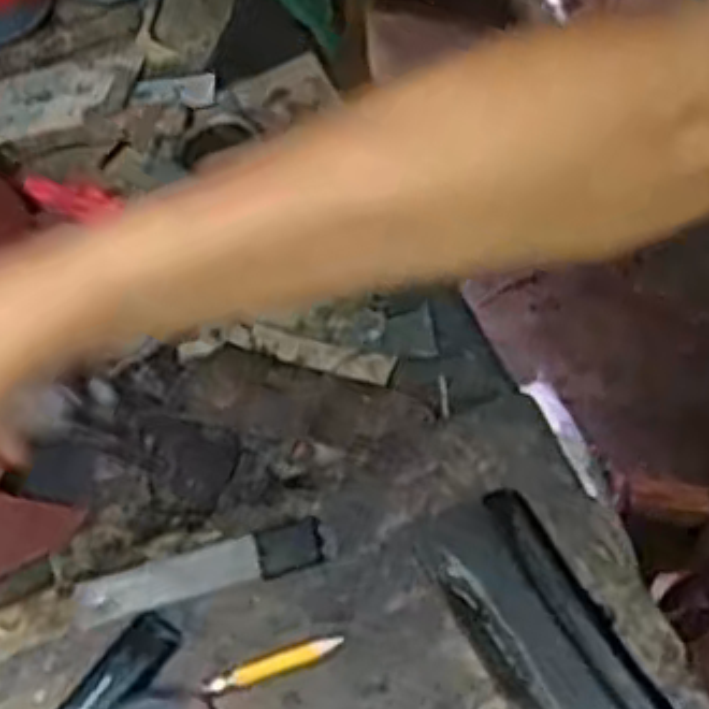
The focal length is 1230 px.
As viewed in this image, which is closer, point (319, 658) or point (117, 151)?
point (319, 658)

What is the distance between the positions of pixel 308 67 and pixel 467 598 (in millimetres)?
368

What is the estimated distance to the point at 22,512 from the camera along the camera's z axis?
625 millimetres

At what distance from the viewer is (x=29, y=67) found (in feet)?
2.656

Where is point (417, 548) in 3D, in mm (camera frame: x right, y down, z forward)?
(29, 87, 573)

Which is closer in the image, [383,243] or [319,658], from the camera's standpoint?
[383,243]

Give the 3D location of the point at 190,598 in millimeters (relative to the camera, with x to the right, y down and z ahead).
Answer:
(-73, 107, 574)

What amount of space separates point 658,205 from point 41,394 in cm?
23.6

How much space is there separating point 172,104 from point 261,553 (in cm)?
32.0

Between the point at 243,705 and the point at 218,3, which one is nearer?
the point at 243,705

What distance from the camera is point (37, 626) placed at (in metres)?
0.584

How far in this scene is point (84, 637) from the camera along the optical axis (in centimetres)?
57.5

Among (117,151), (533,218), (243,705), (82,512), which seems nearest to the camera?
(533,218)

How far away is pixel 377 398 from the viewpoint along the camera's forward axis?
64.6 cm

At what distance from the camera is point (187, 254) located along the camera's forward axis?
396mm

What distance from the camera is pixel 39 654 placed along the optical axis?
22.54 inches

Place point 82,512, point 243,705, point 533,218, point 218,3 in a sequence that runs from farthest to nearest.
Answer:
point 218,3 > point 82,512 > point 243,705 > point 533,218

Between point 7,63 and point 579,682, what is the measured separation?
21.30 inches

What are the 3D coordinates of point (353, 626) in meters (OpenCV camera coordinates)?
(0.000, 0.118, 0.561)

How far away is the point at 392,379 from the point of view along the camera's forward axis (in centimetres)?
65.5

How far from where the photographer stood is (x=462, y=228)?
1.299ft

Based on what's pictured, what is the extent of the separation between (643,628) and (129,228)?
298 mm

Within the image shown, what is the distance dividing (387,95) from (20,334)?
0.462 ft
